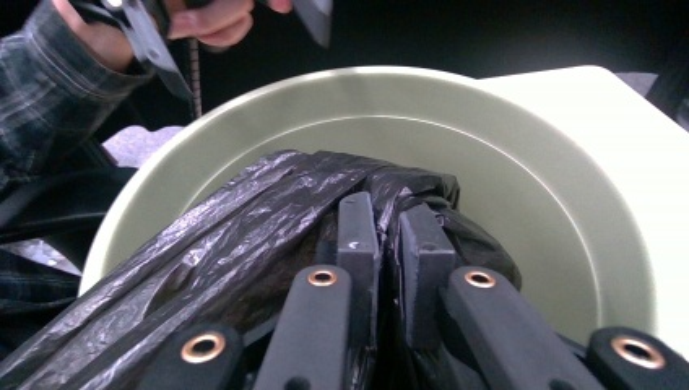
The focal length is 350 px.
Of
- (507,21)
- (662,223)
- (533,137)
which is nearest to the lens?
(533,137)

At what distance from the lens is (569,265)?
16.1 centimetres

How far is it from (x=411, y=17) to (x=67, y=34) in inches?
41.63

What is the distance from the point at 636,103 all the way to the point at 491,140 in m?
0.438

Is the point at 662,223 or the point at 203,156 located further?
the point at 662,223

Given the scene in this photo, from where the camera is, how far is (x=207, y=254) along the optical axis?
93 mm

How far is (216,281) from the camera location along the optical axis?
0.088m

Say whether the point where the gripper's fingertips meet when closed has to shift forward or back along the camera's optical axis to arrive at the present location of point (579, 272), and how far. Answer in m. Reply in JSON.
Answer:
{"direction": "forward", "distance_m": 0.042}

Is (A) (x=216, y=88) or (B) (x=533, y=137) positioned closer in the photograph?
(B) (x=533, y=137)

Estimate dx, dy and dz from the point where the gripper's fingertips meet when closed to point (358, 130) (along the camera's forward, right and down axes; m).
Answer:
(0.118, 0.001, -0.048)

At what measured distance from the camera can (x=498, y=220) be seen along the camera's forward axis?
0.210m

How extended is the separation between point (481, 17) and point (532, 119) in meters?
1.176

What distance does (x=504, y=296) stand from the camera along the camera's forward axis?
6.2 cm

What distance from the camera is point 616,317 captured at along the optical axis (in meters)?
0.125

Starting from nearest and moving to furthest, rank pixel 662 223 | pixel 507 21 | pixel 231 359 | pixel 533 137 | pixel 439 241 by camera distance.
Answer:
1. pixel 231 359
2. pixel 439 241
3. pixel 533 137
4. pixel 662 223
5. pixel 507 21

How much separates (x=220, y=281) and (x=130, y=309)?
2.1cm

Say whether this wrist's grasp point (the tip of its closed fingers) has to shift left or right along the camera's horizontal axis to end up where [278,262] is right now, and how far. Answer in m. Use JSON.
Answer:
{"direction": "left", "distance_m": 0.026}

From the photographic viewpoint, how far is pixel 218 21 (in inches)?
8.91

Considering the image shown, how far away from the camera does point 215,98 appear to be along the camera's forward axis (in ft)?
4.213

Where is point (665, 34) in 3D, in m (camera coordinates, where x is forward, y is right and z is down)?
(1.225, 1.118, -0.557)

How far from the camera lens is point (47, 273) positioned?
1.519 feet

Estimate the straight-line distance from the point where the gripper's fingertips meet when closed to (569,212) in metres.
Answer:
0.109

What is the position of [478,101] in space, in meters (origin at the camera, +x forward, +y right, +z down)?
(0.195, 0.075, -0.052)

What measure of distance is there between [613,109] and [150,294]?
0.589 metres

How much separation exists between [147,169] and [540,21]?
1.376 metres

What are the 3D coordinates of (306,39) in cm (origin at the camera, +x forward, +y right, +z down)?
(115.1, -12.3, -50.7)

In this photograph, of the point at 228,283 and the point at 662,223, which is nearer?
the point at 228,283
